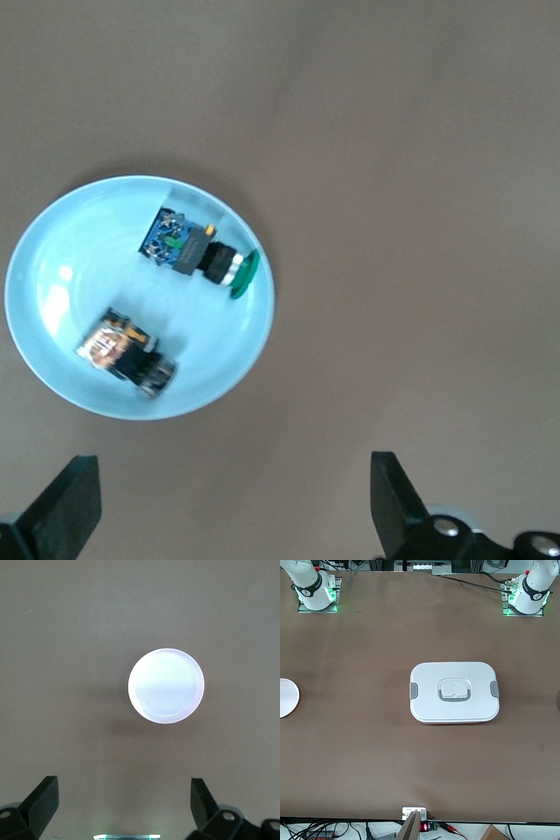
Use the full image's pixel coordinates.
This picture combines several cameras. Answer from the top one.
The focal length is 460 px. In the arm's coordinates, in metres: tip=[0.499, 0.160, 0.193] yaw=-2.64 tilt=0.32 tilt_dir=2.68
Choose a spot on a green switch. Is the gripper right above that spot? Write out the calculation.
Green switch: at (194, 251)
Where the gripper would land: (204, 285)
Error right in the picture ≈ -0.005 m
Error up in the picture ≈ 0.034 m
Picture right, in the arm's axes = (cos(yaw), sin(yaw)) = (cos(-2.64), sin(-2.64)) = (-0.877, -0.481)
Picture up, in the arm's axes = (-sin(yaw), cos(yaw)) = (0.481, -0.877)
Move = error right × picture right + error up × picture up = -0.005 × (-0.877, -0.481) + 0.034 × (0.481, -0.877) = (0.021, -0.027) m
Target = tip + move = (0.499, 0.160) + (0.021, -0.027) = (0.520, 0.133) m
Length of the move = √(0.021² + (-0.027)²) = 0.034 m
Lined up (within 0.02 m)? 0.034 ≥ 0.02, so no
